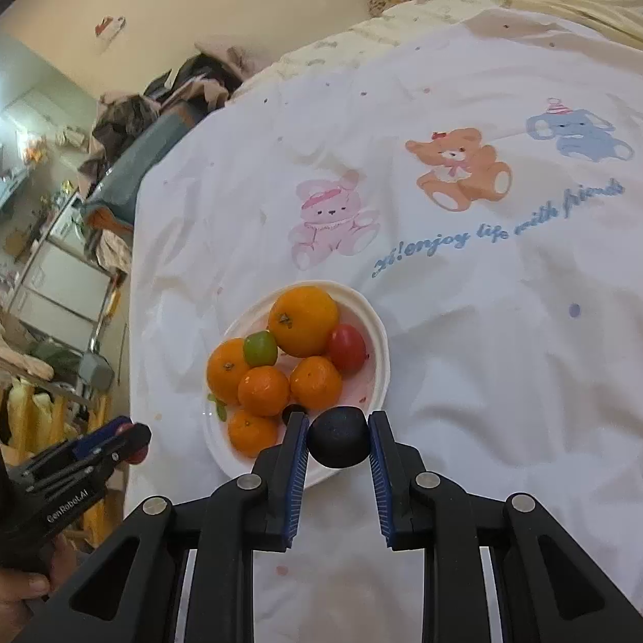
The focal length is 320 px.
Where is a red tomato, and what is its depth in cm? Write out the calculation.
Position in the image: (346, 344)
Opposite edges: (346, 324), (346, 373)
Apparent size = 373 - 324 = 49 px
True size ~ 4.0 cm
Depth = focal length * true size / apparent size = 320 * 4.0 / 49 = 26.1 cm
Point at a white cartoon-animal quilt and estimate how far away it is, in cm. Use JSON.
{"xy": [540, 202], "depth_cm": 22.1}
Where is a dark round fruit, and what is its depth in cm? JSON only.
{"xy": [338, 439], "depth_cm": 11.3}
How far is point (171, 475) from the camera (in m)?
0.29
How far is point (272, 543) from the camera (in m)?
0.06
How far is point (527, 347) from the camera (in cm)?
19.4
